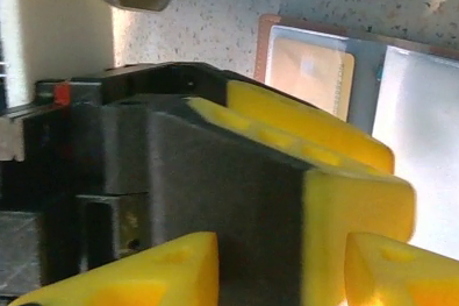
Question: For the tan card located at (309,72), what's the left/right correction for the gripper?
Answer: right 1.4 cm

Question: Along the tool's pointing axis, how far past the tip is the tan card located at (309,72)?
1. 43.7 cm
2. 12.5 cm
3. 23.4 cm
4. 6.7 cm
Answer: 2.

